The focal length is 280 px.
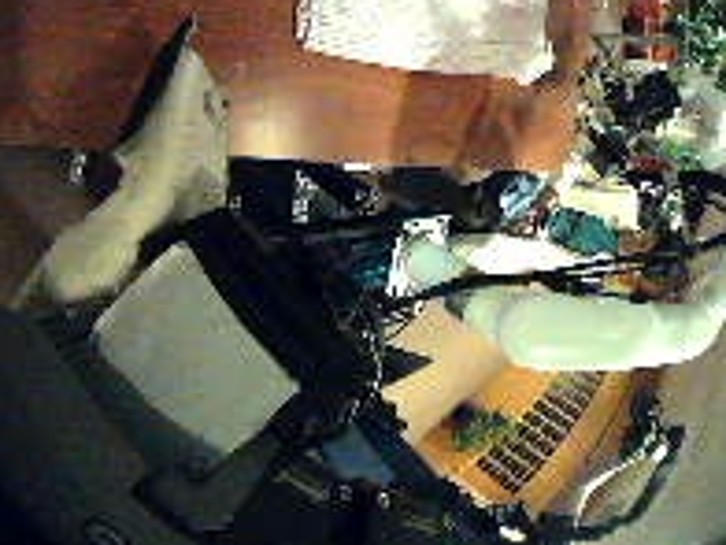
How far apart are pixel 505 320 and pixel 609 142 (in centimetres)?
36.3

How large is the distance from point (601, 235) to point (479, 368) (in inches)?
133.46

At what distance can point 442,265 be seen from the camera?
0.490 meters

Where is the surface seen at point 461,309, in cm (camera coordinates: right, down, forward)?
(15.3, 6.5, 45.1)

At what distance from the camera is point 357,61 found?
0.803ft

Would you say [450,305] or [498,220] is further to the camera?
[498,220]

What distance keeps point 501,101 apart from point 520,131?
0.109 m

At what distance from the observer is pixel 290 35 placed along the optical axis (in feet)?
0.650

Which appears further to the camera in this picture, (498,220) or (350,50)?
(498,220)

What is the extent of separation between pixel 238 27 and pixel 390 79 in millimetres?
186

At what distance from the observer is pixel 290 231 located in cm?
41.1

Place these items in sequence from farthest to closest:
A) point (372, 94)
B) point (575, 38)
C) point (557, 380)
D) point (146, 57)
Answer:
point (557, 380)
point (575, 38)
point (372, 94)
point (146, 57)

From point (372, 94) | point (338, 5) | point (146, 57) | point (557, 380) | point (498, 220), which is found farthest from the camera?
point (557, 380)

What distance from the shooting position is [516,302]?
1.277 feet

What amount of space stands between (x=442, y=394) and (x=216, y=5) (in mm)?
4029

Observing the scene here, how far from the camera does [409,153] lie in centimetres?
35.7

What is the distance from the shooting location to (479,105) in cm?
37.7

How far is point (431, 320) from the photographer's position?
2348mm

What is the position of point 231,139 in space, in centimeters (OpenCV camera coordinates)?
(-13.1, -11.8, 23.6)

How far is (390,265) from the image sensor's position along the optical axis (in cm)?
53.8

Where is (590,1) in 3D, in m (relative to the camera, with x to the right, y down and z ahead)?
(0.696, -0.717, 0.386)

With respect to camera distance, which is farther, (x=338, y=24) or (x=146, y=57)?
(x=338, y=24)

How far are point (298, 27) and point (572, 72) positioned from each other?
0.750 metres
